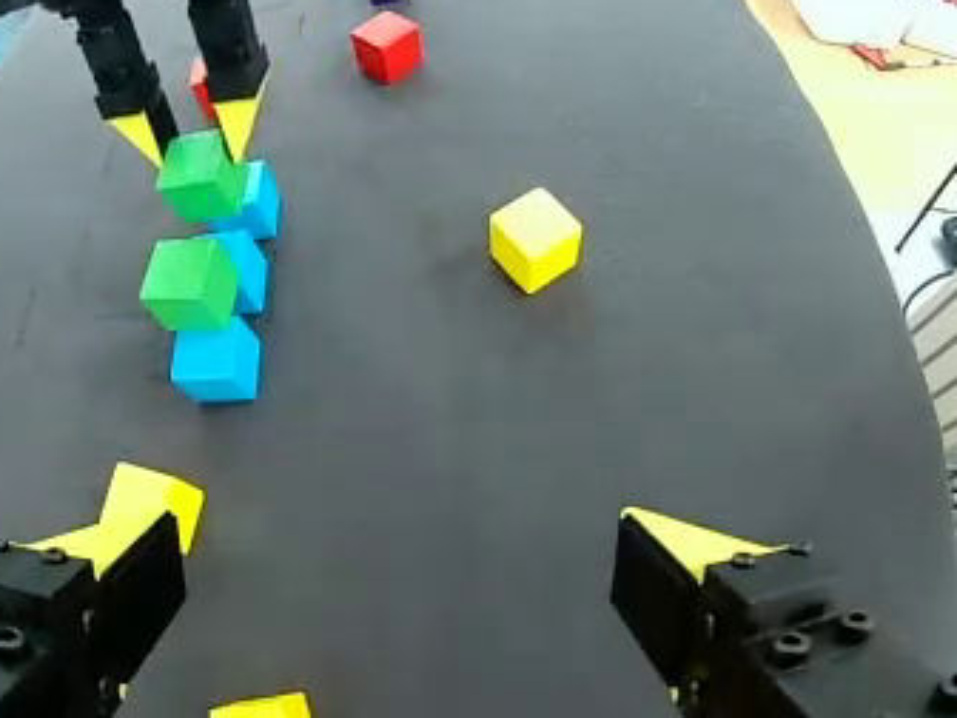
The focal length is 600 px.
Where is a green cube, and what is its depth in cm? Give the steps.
Location: (186, 292)
Edges: (189, 240), (189, 329)
Size in pixels = 329 − 240 = 89 px
Actual size ≈ 3.7 cm
Depth = focal length × actual size ÷ size in pixels = 600 × 3.7 ÷ 89 = 24.9 cm
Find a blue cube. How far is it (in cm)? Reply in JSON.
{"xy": [212, 363], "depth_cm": 24.8}
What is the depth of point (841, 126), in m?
1.186
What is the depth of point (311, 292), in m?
0.293
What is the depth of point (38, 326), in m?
0.312
